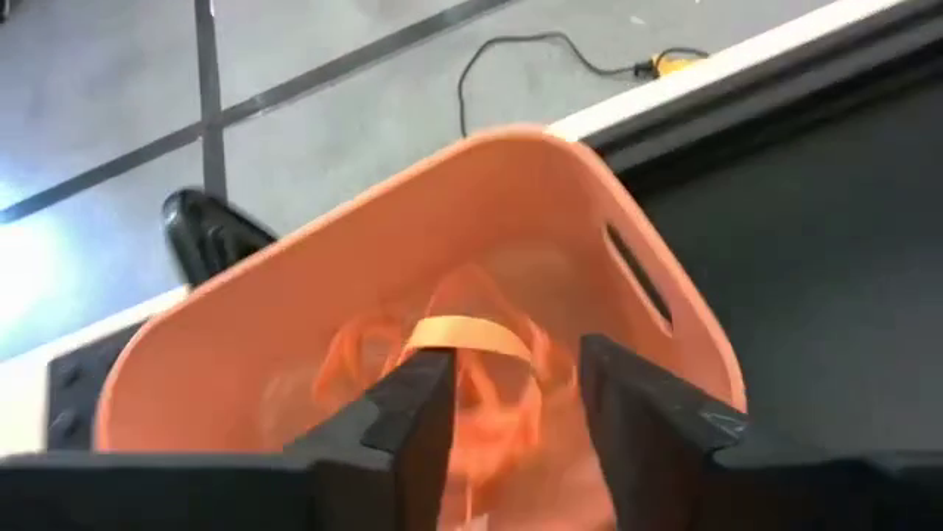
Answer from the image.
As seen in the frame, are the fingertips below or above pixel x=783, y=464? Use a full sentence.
The fingertips appear above pixel x=783, y=464 in the frame.
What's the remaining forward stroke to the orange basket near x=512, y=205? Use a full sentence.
The approach depth from the fingertips to the orange basket near x=512, y=205 is about 5.4cm.
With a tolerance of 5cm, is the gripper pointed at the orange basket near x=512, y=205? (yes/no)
Yes.
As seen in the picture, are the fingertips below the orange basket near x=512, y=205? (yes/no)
Yes.
